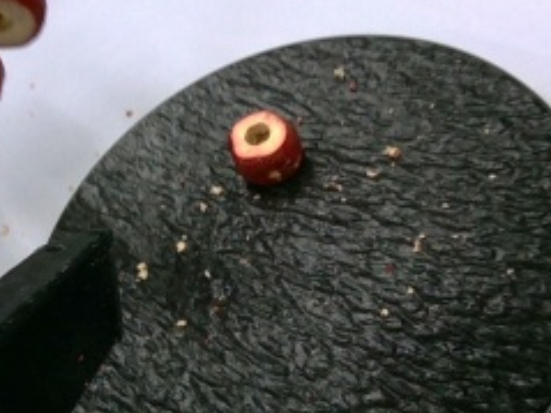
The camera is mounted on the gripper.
<question>What depth does the camera see the spot at x=14, y=21 at in inches? Reply in plain English.</question>
<answer>Looking through the camera, the spot at x=14, y=21 is about 6.7 inches away.</answer>
<question>Given the spot at x=494, y=248 and the spot at x=531, y=400, return the one farther from the camera. Reply in plain English.</question>
<answer>In terms of distance to the camera, between the spot at x=494, y=248 and the spot at x=531, y=400 the larger belongs to the spot at x=494, y=248.</answer>
<question>Tell me how far into the scene the spot at x=466, y=236 sits, measured from the camera. Report lengths in inches. Reply in plain English.</question>
<answer>The camera depth at the spot at x=466, y=236 is 6.5 inches.</answer>
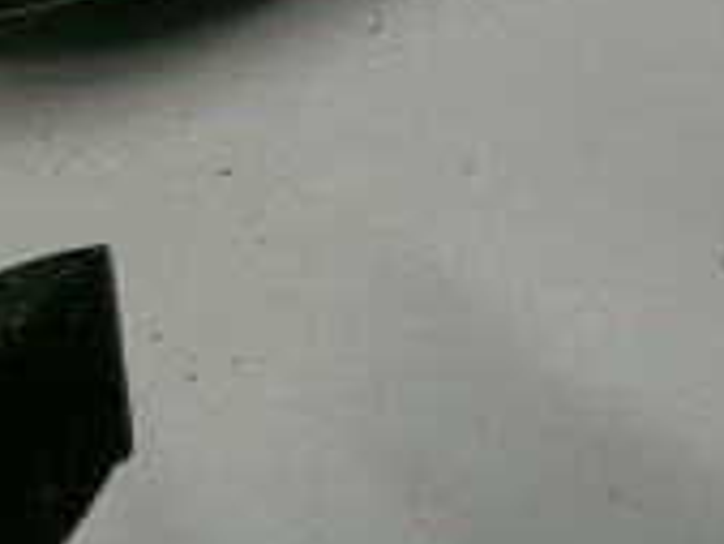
<question>What depth does the camera see the spot at x=606, y=272 at in inches? Reply in plain English.</question>
<answer>Looking through the camera, the spot at x=606, y=272 is about 5.2 inches away.</answer>
<question>Given the spot at x=623, y=473 and the spot at x=280, y=263, return the one farther from the camera. Reply in plain English.</question>
<answer>In terms of distance to the camera, between the spot at x=623, y=473 and the spot at x=280, y=263 the larger belongs to the spot at x=280, y=263.</answer>
<question>Tell me how far into the scene the spot at x=486, y=83 sits, measured from the camera. Report lengths in inches. Reply in plain English.</question>
<answer>The camera depth at the spot at x=486, y=83 is 6.3 inches.</answer>
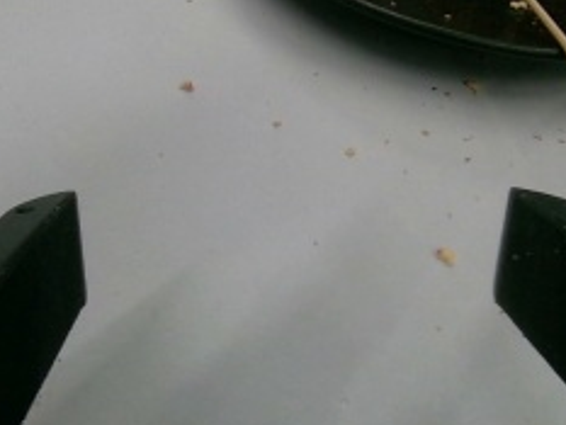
<question>What depth does the camera see the spot at x=200, y=319 at in inches? Reply in plain English.</question>
<answer>Looking through the camera, the spot at x=200, y=319 is about 4.9 inches away.</answer>
<question>Given the spot at x=329, y=392 and the spot at x=467, y=197, return the one farther from the camera. Reply in plain English.</question>
<answer>In terms of distance to the camera, between the spot at x=329, y=392 and the spot at x=467, y=197 the larger belongs to the spot at x=467, y=197.</answer>
<question>Tell me how far into the scene the spot at x=358, y=380 sits, measured from the camera. Report lengths in inches. Reply in plain English.</question>
<answer>The camera depth at the spot at x=358, y=380 is 4.8 inches.</answer>
